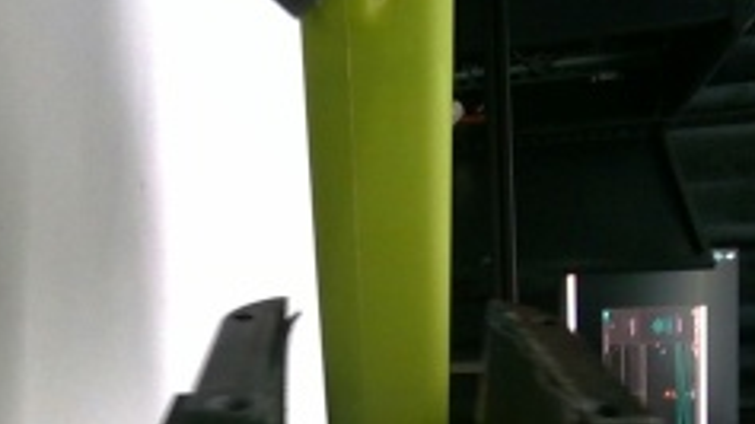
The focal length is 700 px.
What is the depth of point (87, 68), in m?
0.191
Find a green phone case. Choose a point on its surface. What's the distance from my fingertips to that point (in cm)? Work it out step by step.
Where the fingertips would meet: at (372, 343), depth ≈ 11.2 cm
Green phone case: at (380, 20), depth ≈ 8.3 cm
Forward = object depth - fingertip depth = 8.3 - 11.2 = -2.9 cm
Right of the fingertips ≈ -0.1 cm
Down from the fingertips ≈ -4.0 cm
Straight-line distance = √(forward² + right² + down²) = √((-2.9)² + (-0.1)² + (-4.0)²) = 4.9 cm
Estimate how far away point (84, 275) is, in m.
0.186
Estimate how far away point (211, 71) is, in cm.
27.6
